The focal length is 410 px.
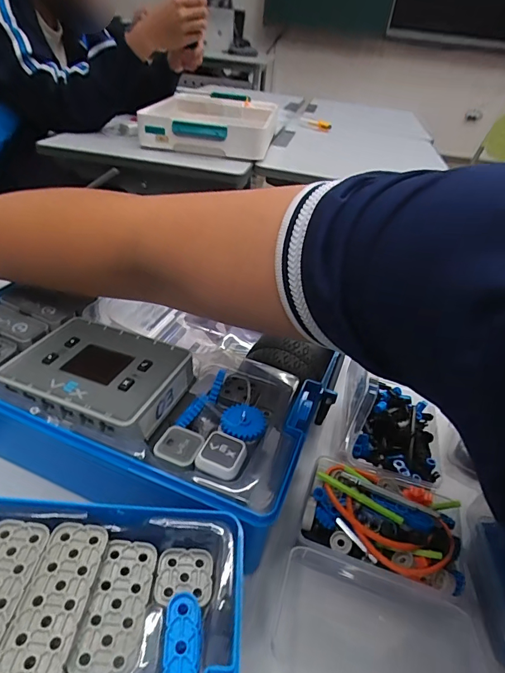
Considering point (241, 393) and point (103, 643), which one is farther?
point (241, 393)

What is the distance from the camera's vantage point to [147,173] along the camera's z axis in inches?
36.05

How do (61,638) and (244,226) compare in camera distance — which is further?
(244,226)

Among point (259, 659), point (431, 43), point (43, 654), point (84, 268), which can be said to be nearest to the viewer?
point (43, 654)

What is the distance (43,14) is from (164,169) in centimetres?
55.5

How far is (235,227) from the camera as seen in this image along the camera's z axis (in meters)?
0.23

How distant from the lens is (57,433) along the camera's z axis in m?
0.23

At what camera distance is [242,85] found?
201.1 centimetres

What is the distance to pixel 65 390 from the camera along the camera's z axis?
0.24 metres

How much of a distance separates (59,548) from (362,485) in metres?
0.17

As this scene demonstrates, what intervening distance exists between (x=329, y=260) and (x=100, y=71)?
100.1 centimetres

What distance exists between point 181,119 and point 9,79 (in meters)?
0.42

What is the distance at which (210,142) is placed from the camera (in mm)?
921

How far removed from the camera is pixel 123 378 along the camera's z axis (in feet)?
0.83

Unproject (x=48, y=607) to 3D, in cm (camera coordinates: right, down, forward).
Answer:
(-8.0, 10.7, 16.2)

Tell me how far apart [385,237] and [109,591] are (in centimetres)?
19.0

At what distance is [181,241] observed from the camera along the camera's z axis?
0.748 feet

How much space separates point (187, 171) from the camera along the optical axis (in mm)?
877

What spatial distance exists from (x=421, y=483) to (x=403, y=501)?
2.9cm

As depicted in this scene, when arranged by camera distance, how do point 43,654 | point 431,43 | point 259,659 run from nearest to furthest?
point 43,654, point 259,659, point 431,43

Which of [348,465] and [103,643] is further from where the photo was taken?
[348,465]

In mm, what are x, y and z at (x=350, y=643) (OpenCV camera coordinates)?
(52, 164, 219)

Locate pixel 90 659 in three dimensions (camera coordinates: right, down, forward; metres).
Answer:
(-0.062, 0.123, 0.156)
